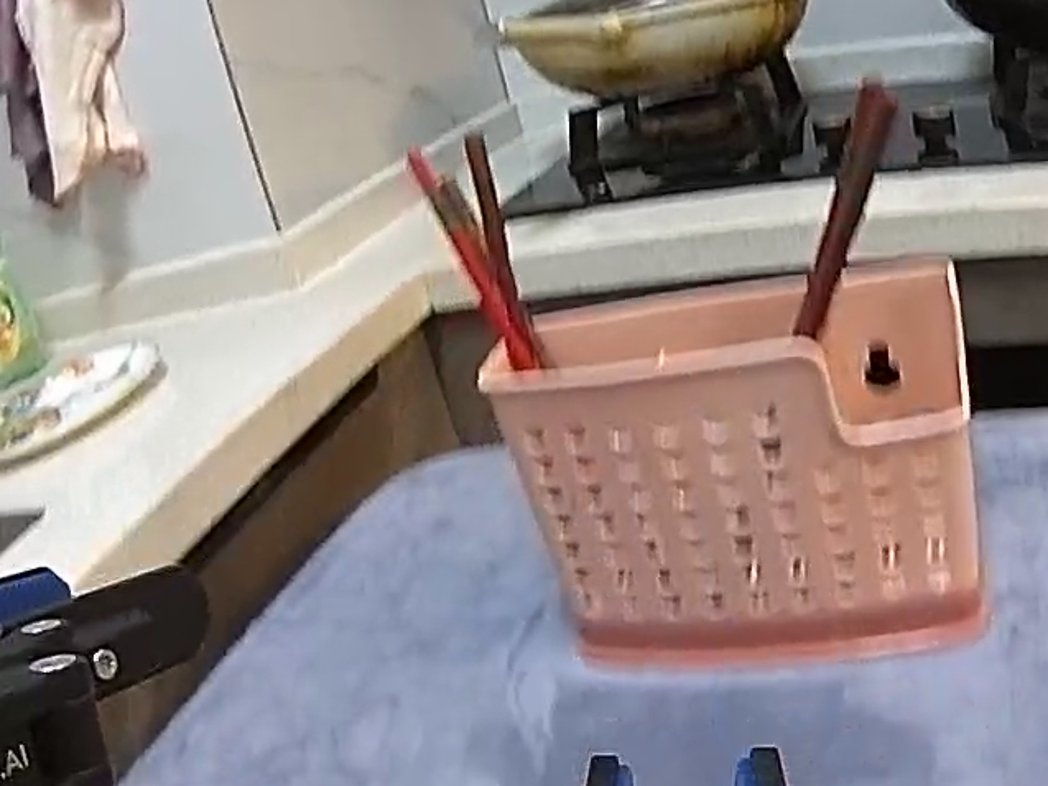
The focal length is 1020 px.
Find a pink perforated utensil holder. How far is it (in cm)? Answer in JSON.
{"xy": [739, 490], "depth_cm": 39.6}
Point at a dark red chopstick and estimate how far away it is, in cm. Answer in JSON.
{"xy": [877, 112], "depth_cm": 30.9}
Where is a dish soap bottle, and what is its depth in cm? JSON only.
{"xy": [9, 341], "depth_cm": 89.7}
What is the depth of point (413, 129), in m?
1.111
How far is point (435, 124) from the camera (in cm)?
115.4
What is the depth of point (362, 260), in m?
0.934
